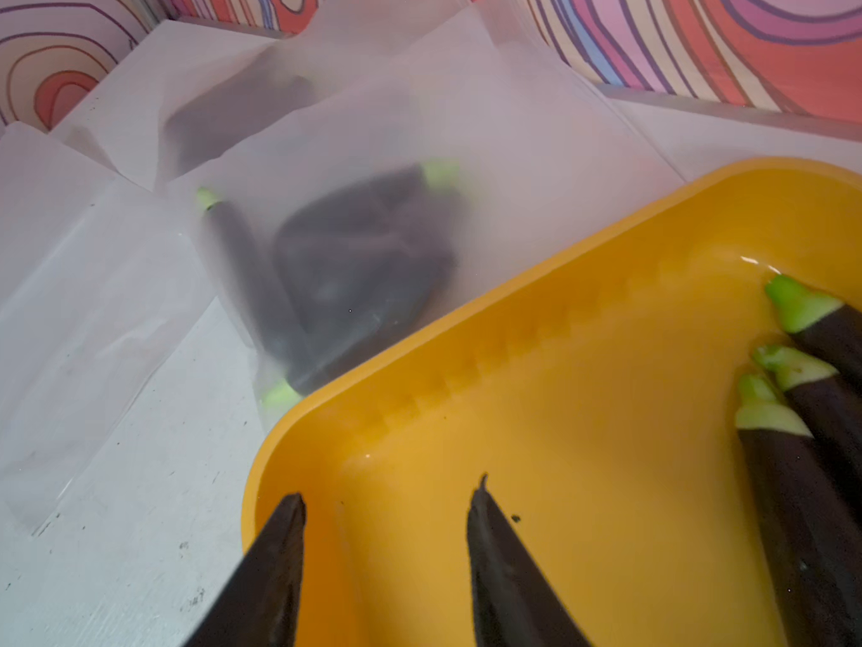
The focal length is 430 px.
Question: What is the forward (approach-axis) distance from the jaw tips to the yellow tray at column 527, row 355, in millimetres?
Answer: 161 mm

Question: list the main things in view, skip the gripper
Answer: eggplants, plastic bags, a yellow tray, swirly patterned backdrop, white table

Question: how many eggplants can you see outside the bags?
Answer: three

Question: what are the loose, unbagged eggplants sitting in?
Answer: They're in the yellow tray.

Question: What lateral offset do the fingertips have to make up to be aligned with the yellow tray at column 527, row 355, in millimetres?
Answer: Right: 87 mm

